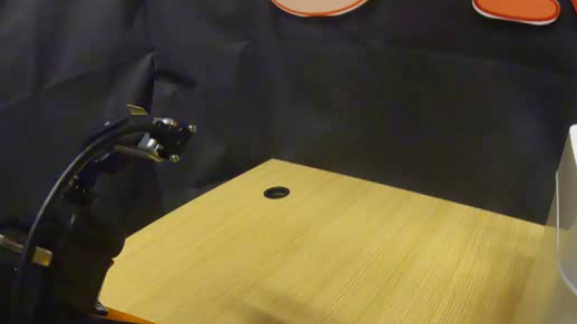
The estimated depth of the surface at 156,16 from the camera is 0.669 m.
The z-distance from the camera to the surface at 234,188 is 0.759 m.
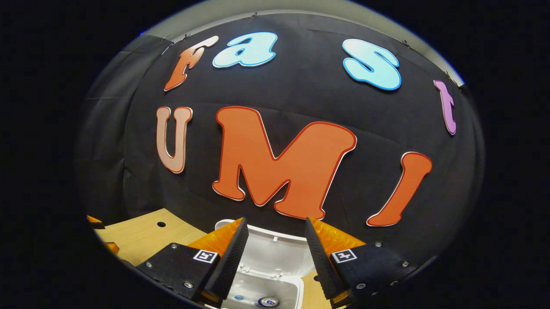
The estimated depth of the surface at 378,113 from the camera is 0.242 m.
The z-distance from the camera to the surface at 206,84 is 0.334 m.
